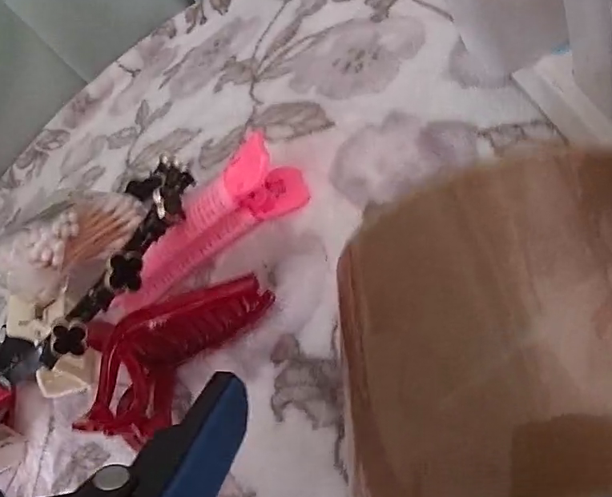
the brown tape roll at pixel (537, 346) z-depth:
2in.
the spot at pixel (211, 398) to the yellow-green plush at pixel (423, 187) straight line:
No yellow-green plush visible.
